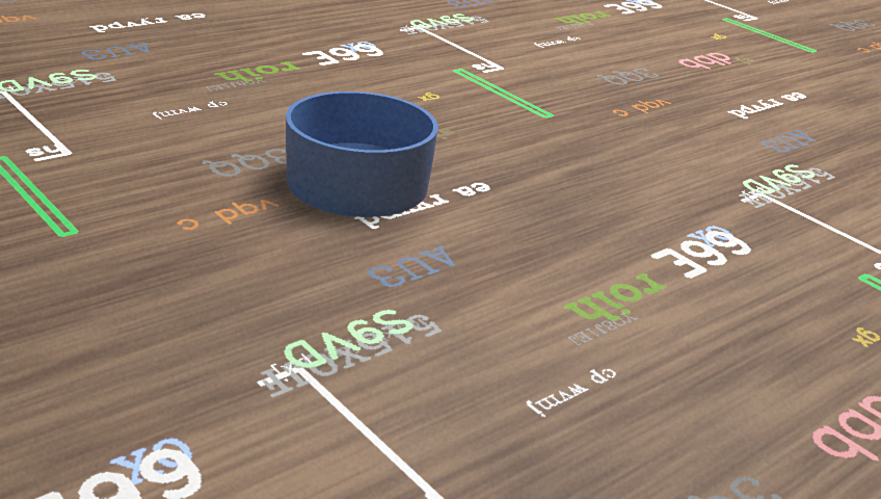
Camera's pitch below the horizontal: 30 degrees
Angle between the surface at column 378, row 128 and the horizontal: 87 degrees
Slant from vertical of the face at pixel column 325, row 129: 3 degrees
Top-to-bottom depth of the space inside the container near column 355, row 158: 0.7 inches
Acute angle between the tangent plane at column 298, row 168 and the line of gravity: 3 degrees
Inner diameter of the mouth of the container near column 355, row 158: 1.7 inches
